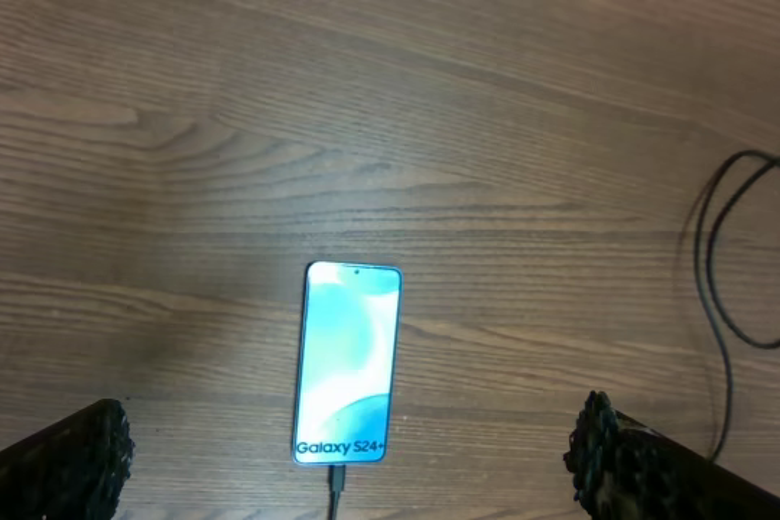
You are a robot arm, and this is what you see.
Set the gripper width for the phone at (353, 291): how wide is it?
1: 2.9 inches
2: 0.3 inches
3: 0.7 inches
4: 1.4 inches
=> 1
What's the overall length of the phone at (353, 291)?
1: 3.3 inches
2: 6.2 inches
=> 2
The phone at (353, 291) is how far from the camera?
1: 14.3 inches
2: 7.4 inches
=> 1
